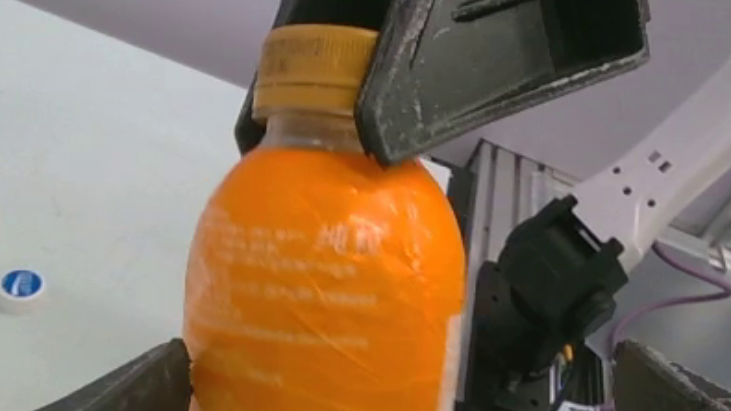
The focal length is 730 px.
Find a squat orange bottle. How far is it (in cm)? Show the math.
Pixel: (324, 265)
Opposite edges: (187, 296), (460, 319)
Size in the image = sqrt((460 - 187)^2 + (319 - 296)^2) = 274 px
Real size ≈ 5.8 cm
Depth = focal length * real size / size in the image = 730 * 5.8 / 274 = 15.5 cm
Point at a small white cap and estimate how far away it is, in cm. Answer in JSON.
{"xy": [21, 289], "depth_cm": 48.2}
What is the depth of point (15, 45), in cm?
67.3
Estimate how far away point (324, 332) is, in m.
0.14
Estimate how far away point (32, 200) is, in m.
0.55
